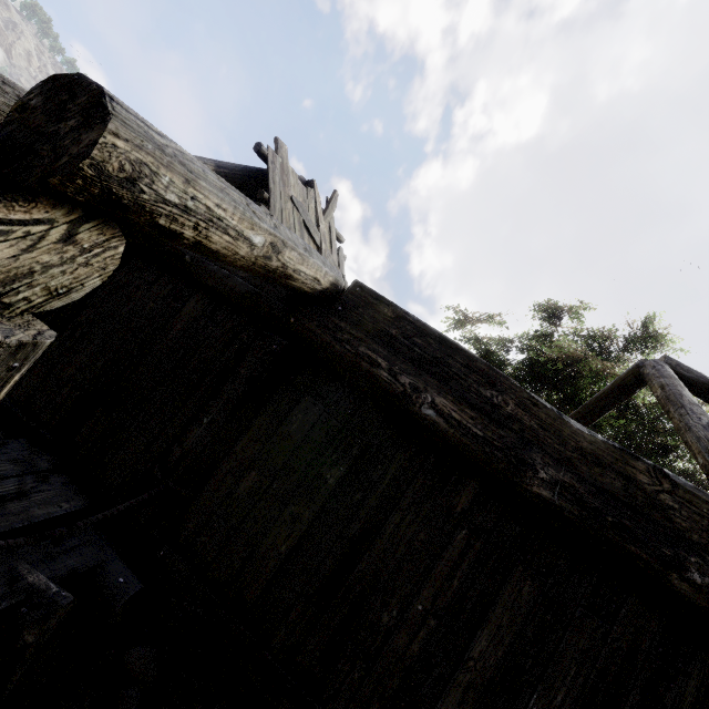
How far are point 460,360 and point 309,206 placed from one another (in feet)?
23.3

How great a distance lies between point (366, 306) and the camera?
3.30m

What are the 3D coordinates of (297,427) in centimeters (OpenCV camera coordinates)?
(-50, 64, 311)

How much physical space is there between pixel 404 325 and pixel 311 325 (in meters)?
0.84

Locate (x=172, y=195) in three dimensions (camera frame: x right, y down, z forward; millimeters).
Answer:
(-741, -646, 1441)

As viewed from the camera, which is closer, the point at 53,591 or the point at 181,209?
the point at 181,209

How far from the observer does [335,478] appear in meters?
2.93

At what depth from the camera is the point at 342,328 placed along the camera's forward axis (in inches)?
127

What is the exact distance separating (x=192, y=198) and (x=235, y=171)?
6800mm

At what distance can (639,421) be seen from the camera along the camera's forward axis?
13.5m

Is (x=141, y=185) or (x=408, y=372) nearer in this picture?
(x=141, y=185)

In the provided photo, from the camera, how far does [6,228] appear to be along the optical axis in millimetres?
1235

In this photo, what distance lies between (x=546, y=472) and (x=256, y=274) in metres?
2.61

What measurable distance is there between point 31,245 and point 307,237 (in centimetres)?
752

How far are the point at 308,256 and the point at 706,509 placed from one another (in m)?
3.44

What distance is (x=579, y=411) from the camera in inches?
339

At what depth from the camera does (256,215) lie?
2.01m

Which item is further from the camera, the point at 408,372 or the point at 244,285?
the point at 244,285

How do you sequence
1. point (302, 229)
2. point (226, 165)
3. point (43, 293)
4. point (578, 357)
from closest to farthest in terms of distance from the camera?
1. point (43, 293)
2. point (226, 165)
3. point (302, 229)
4. point (578, 357)

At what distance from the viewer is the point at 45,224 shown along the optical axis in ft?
4.35

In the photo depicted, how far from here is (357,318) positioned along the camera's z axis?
3281 millimetres

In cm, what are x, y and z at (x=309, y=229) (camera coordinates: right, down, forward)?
(-107, -297, 845)

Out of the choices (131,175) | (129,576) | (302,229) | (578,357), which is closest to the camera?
(131,175)
